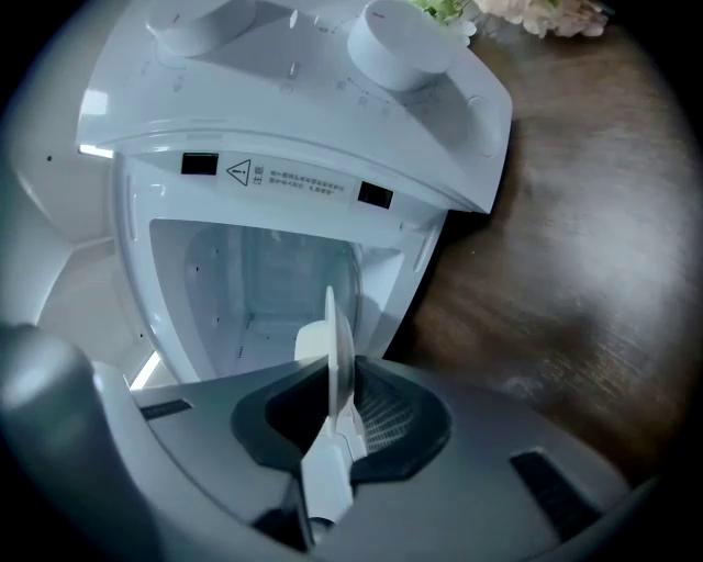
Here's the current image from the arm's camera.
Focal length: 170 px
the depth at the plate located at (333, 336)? The camera is 4.0 in from the plate located at (333, 336).
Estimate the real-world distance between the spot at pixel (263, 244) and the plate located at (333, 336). Roughly 12.6 in in a straight line.
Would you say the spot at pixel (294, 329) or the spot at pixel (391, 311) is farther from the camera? The spot at pixel (294, 329) is farther.
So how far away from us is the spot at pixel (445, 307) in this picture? The depth is 5.3 in.
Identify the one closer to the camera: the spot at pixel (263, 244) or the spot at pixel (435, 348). The spot at pixel (435, 348), it seems.
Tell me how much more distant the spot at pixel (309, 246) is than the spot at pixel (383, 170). Roughly 12.0 in.
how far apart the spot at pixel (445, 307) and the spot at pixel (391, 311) I get 1.9 in.
